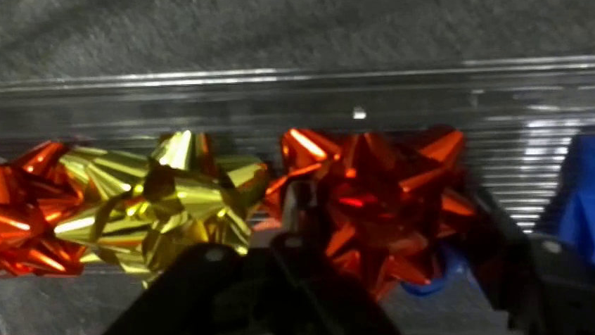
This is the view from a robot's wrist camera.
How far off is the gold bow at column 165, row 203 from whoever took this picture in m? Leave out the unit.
0.151
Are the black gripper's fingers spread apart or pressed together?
Spread apart
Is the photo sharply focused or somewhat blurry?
Somewhat blurry
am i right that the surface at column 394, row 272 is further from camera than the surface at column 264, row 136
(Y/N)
N
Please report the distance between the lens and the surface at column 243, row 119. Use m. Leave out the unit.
0.169
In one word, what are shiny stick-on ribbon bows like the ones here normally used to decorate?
Gifts
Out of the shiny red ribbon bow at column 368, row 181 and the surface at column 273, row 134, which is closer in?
shiny red ribbon bow at column 368, row 181
